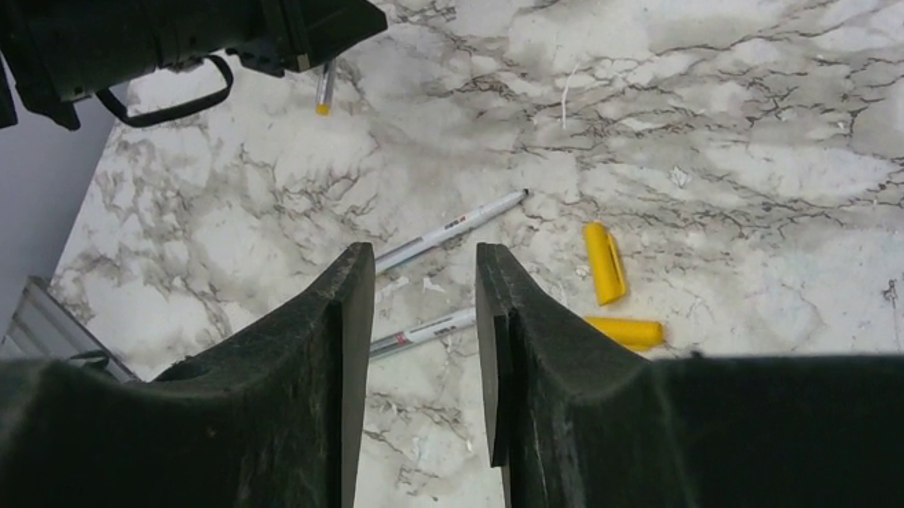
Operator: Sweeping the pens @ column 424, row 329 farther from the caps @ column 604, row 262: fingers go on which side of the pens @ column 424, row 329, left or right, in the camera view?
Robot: Right
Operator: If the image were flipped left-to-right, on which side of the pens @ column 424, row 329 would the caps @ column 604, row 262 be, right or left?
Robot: Left
